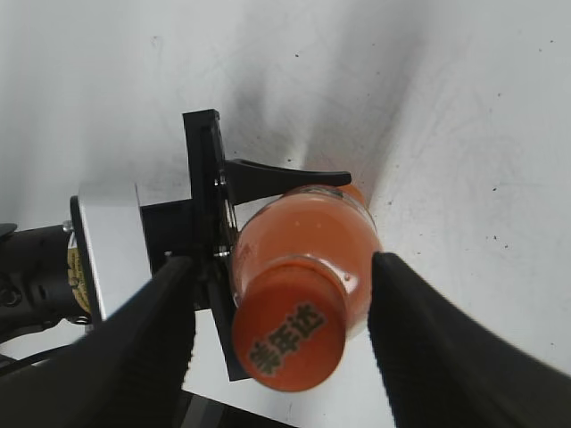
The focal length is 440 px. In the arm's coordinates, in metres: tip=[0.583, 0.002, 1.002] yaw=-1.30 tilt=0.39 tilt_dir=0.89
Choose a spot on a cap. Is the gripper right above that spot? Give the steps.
Cap: pixel (290, 327)
Going straight down, the gripper lands at: (283, 289)
Error right in the picture ~ 0.005 m
Error up in the picture ~ -0.005 m
Picture right, in the arm's axes = (cos(yaw), sin(yaw)) = (cos(-1.30), sin(-1.30)) = (0.267, -0.964)
Picture up, in the arm's axes = (-sin(yaw), cos(yaw)) = (0.964, 0.267)
Move = error right * picture right + error up * picture up = 0.005 * (0.267, -0.964) + (-0.005) * (0.964, 0.267) = (-0.003, -0.006) m
New position = tip + move = (0.583, 0.002) + (-0.003, -0.006) = (0.580, -0.004) m
Length of the move = sqrt((-0.003)**2 + (-0.006)**2) = 0.007 m
Lined up (within 0.02 m)? 0.007 < 0.02, so yes
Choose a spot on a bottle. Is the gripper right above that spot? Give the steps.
Bottle: pixel (304, 251)
Going straight down, the gripper lands at: (283, 289)
Error right in the picture ~ 0.003 m
Error up in the picture ~ 0.006 m
Picture right, in the arm's axes = (cos(yaw), sin(yaw)) = (cos(-1.30), sin(-1.30)) = (0.267, -0.964)
Picture up, in the arm's axes = (-sin(yaw), cos(yaw)) = (0.964, 0.267)
Move = error right * picture right + error up * picture up = 0.003 * (0.267, -0.964) + 0.006 * (0.964, 0.267) = (0.007, -0.001) m
New position = tip + move = (0.583, 0.002) + (0.007, -0.001) = (0.590, 0.001) m
Length of the move = sqrt(0.007**2 + (-0.001)**2) = 0.007 m
Lined up (within 0.02 m)? 0.007 < 0.02, so yes
